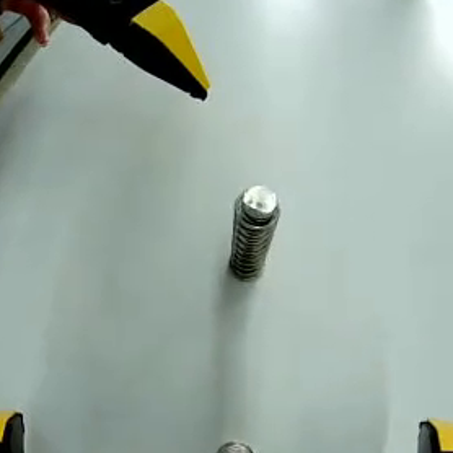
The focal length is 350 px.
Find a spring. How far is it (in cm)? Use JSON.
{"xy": [258, 211], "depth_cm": 11.0}
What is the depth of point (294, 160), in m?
0.188
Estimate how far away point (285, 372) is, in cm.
14.5
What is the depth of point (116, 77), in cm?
22.1
